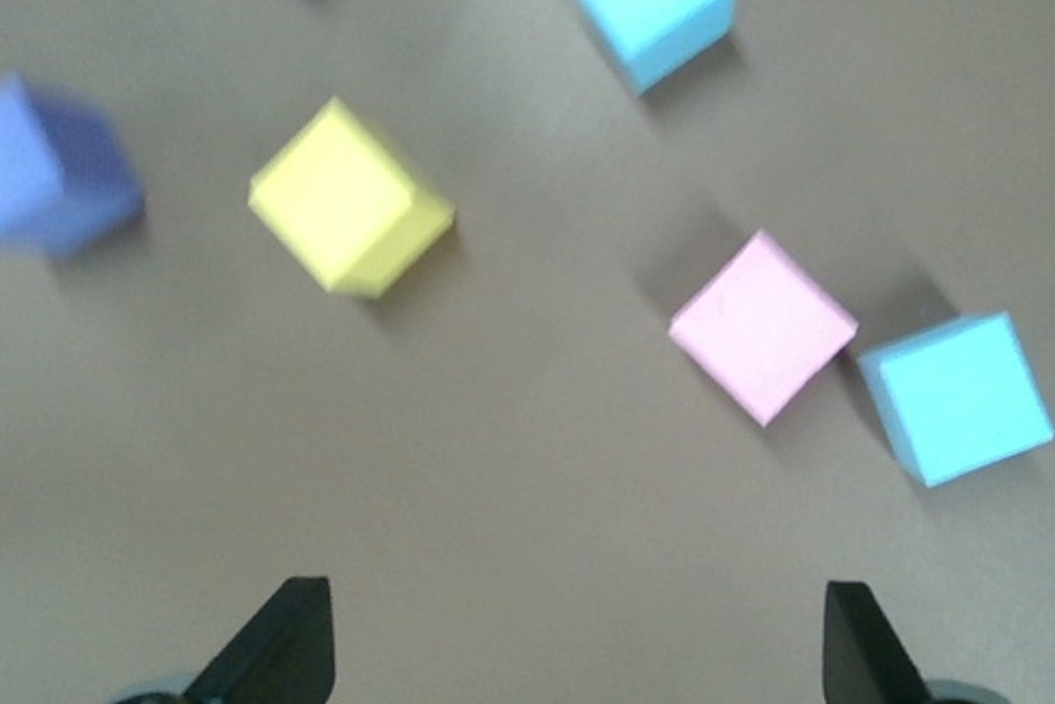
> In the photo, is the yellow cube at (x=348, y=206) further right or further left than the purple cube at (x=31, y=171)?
Right
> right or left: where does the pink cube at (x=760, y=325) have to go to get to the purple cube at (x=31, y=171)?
Left
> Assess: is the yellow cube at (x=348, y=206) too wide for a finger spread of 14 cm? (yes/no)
No
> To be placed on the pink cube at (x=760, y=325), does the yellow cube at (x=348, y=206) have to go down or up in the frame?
Down
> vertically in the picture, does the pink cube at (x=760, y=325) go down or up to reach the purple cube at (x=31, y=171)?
Up
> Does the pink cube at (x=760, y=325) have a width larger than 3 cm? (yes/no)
Yes
